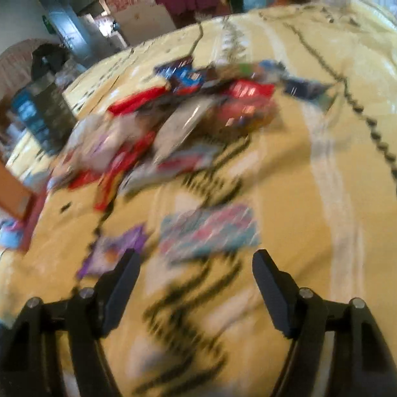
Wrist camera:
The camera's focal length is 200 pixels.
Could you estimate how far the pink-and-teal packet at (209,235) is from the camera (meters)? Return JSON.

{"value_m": 0.151}

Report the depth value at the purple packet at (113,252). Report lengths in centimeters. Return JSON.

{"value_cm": 16.7}

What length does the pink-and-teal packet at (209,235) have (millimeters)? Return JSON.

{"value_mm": 82}

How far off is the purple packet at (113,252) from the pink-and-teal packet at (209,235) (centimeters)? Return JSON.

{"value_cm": 8.9}

